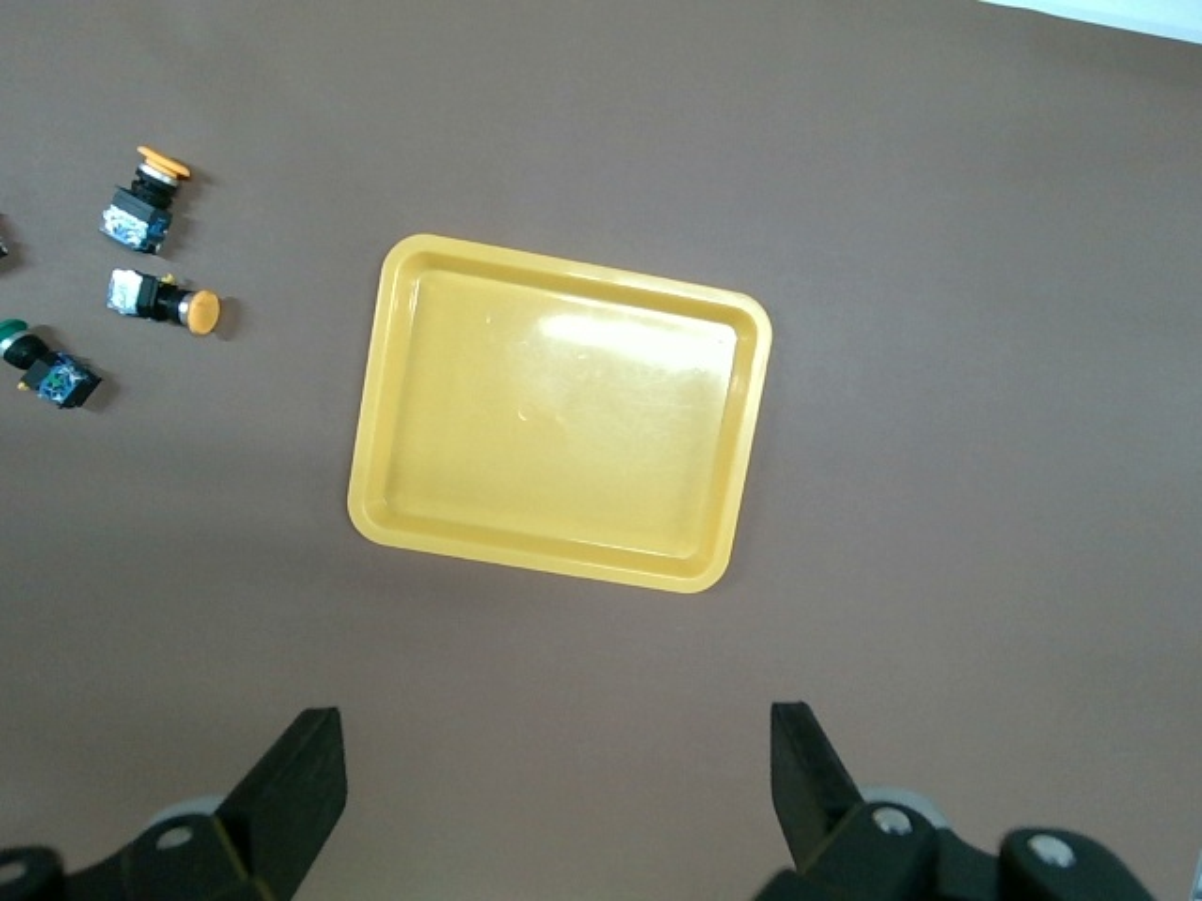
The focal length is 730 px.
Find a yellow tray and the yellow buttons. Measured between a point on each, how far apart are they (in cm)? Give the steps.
Yellow tray: at (562, 413), depth ≈ 64.3 cm
Yellow buttons: at (145, 198), depth ≈ 58.8 cm
Difference in the image plane ≈ 38.0 cm
Depth difference = 64.3 - 58.8 = 5.5 cm
Total distance = √(difference in the image plane² + depth difference²) = √(38.0² + 5.5²) = 38.4 cm
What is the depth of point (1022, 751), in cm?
68.7
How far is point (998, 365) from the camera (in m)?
0.655
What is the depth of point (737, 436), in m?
0.629
